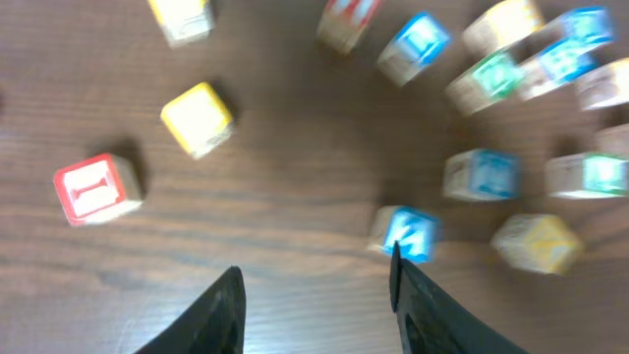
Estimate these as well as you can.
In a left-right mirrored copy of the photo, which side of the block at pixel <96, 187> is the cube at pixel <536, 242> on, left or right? left
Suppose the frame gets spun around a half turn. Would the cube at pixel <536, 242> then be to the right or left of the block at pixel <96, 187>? left
